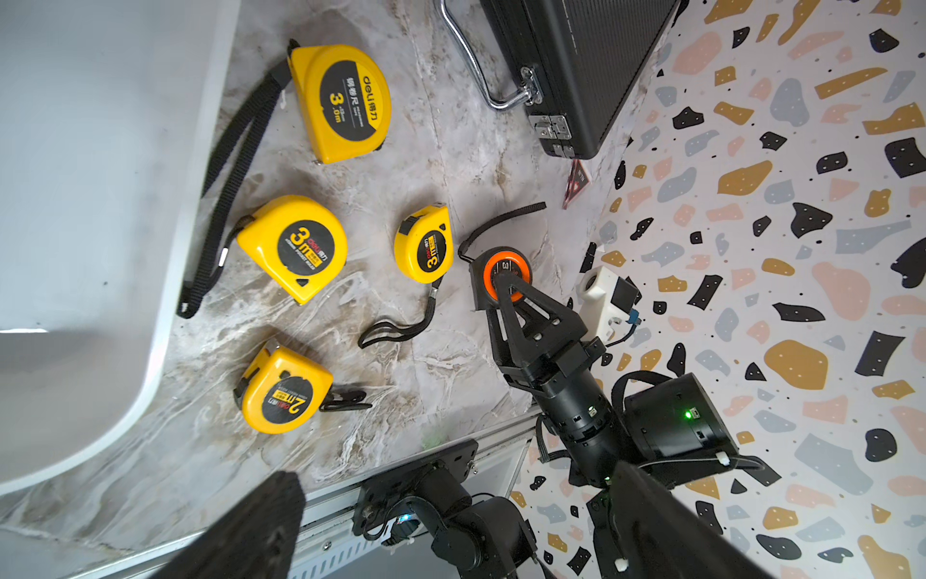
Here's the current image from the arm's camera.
Measured left/right from the fingertips, the black case at x=586, y=43 sits 10 centimeters to the right.
The black case at x=586, y=43 has a depth from the camera of 26 centimeters.
In the gripper frame, the vertical correction needed to align with the black case at x=586, y=43 is 14 centimeters up.
